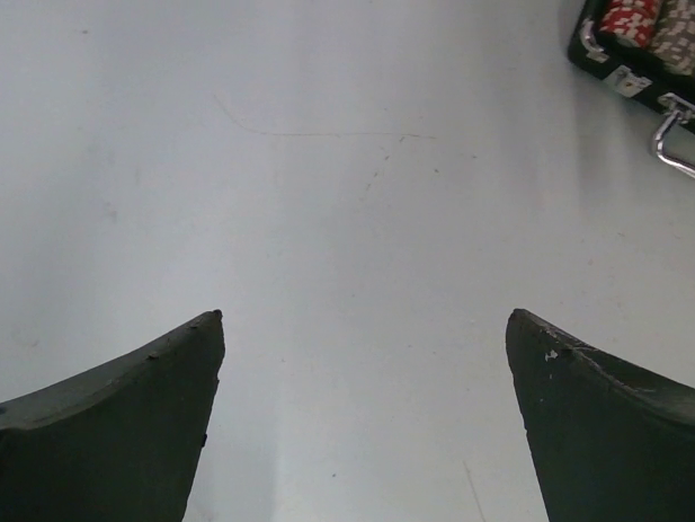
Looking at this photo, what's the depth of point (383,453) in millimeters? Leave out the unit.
327

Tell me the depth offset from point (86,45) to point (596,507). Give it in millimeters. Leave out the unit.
-243

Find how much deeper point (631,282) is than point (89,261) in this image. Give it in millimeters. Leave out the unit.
58

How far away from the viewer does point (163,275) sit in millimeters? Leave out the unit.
321

